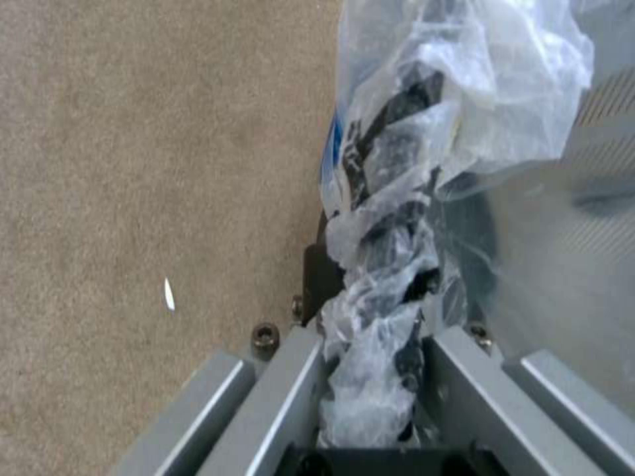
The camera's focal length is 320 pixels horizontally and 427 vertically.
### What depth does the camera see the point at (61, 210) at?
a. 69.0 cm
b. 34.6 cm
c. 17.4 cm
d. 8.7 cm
b

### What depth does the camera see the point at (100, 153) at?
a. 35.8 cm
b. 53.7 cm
a

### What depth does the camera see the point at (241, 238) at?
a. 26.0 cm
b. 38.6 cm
b

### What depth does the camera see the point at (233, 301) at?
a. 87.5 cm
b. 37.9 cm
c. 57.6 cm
b

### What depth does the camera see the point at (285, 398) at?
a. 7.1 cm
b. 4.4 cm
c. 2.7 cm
a

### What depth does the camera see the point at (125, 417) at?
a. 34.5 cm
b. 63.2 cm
a

